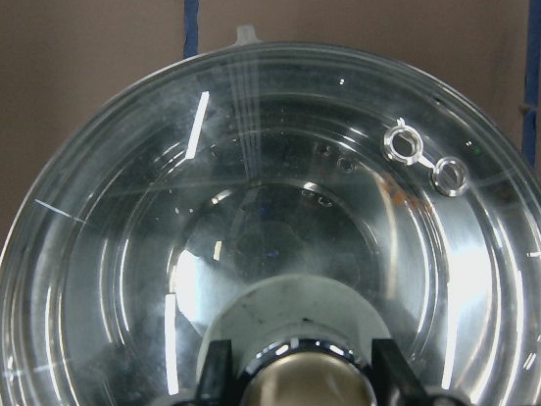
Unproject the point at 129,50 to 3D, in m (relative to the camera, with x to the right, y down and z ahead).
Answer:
(-0.097, -0.106, 0.314)

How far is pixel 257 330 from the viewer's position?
149 mm

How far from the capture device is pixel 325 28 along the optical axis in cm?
31.7

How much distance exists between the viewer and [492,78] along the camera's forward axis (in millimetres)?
321

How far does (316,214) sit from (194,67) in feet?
0.441

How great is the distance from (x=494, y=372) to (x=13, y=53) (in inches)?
13.81

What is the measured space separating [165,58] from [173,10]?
33mm

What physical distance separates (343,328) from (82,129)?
0.418ft

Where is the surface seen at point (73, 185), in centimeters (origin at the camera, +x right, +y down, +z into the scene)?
(-8.2, -0.7, 19.1)

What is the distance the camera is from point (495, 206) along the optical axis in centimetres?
20.2

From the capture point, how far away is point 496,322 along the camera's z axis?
21.7 centimetres

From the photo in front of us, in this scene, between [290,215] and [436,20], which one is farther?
[436,20]

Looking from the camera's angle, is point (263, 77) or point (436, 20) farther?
point (436, 20)

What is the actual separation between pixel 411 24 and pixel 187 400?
293 mm

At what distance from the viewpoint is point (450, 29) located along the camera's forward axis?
0.318 m

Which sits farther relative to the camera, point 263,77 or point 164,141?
point 164,141

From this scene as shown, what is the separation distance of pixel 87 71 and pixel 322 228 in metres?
0.195

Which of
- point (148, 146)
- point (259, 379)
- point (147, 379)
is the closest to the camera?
point (259, 379)

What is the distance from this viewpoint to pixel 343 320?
15.8 cm

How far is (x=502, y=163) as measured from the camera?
7.49 inches

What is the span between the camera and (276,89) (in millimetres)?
207

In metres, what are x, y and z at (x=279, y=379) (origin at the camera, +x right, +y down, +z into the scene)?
(0.003, 0.050, 0.129)

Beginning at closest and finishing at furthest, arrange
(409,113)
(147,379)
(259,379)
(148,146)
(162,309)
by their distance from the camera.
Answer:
(259,379), (409,113), (148,146), (147,379), (162,309)
